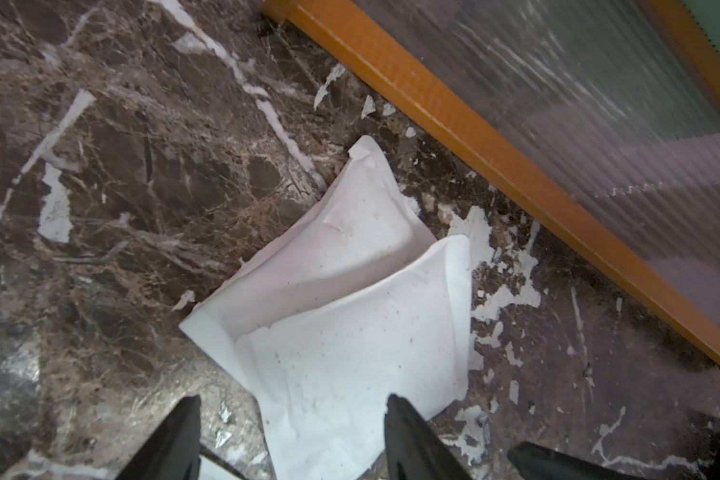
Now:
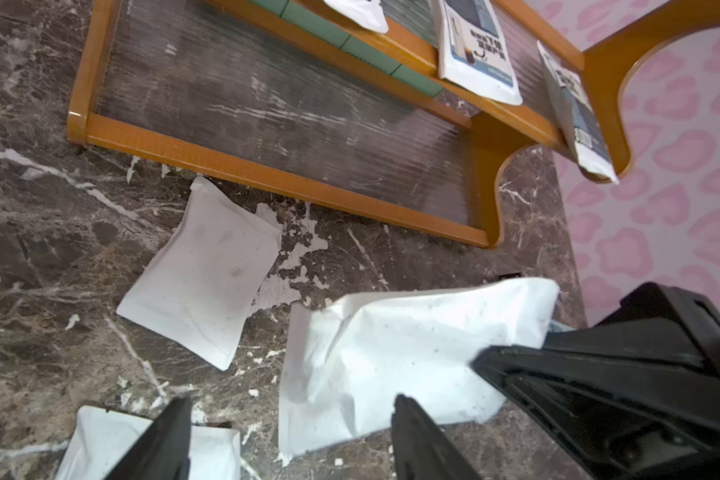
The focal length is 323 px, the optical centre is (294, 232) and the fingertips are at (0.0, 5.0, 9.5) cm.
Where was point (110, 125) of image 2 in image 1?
out of view
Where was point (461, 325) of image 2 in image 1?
out of view
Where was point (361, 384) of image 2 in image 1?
out of view
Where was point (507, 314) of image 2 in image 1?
out of view
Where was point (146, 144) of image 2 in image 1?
[373, 53]
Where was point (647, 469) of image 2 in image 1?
out of view
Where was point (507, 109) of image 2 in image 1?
out of view
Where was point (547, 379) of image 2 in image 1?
out of view
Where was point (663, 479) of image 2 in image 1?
out of view
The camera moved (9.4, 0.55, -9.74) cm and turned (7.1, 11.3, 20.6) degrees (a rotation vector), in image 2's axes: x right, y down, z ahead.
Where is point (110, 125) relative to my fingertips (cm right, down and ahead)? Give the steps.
Match in image 1: out of view, so can't triangulate
Estimated depth ~ 23.8 cm
Right of the camera ~ -13.5 cm
Down from the camera ~ -7.4 cm
Offset = (right, down, depth) - fingertips = (-13.5, -7.4, 23.8) - (0.0, 5.0, 9.5) = (-13.5, -12.4, 14.3) cm
Is that point where the fingertips would close? no
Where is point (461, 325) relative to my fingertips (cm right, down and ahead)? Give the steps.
Match in image 1: out of view, so can't triangulate
Estimated depth ~ 12.6 cm
Right of the camera ~ 6.5 cm
Down from the camera ~ 3.4 cm
Offset = (right, down, depth) - fingertips = (6.5, 3.4, 12.6) - (0.0, 5.0, 9.5) = (6.5, -1.6, 3.1) cm
Is that point where the fingertips would close? no
